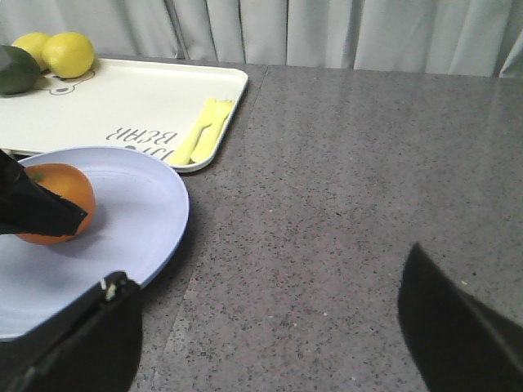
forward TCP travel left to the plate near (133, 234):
23.7 cm
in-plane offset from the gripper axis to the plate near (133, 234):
12.1 cm left, then 10.3 cm down
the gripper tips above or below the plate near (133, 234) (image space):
below
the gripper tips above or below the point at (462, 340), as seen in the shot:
above
